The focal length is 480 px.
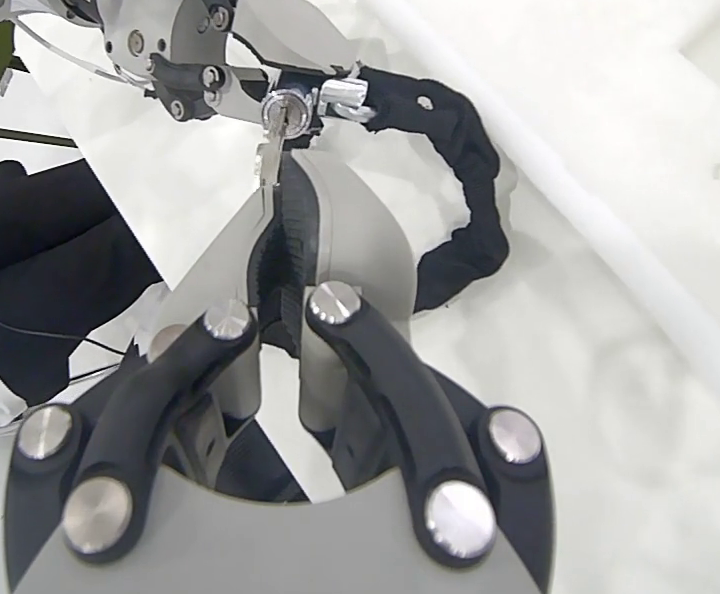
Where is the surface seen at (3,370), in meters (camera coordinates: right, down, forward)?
(-0.555, 0.122, 0.709)

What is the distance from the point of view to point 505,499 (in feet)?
0.24

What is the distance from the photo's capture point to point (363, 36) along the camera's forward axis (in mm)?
286

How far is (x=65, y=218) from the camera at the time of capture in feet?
2.35

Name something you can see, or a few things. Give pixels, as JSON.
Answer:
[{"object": "key", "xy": [265, 161]}]

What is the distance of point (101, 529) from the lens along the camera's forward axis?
59 mm

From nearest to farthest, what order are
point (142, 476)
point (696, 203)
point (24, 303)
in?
1. point (142, 476)
2. point (696, 203)
3. point (24, 303)

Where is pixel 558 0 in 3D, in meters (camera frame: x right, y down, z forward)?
(0.092, -0.133, 0.206)

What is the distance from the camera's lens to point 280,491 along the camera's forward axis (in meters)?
0.76

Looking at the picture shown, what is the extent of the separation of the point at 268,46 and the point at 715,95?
181 mm

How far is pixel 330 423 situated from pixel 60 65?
0.57 metres

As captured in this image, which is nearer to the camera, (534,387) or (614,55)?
(614,55)

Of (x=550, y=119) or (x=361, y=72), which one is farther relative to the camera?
(x=550, y=119)

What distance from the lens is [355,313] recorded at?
9.0 cm

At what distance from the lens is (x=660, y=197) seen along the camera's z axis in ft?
0.67

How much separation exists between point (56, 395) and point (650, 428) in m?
0.88

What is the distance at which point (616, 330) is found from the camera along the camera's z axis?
0.26 m

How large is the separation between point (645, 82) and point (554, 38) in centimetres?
4.3
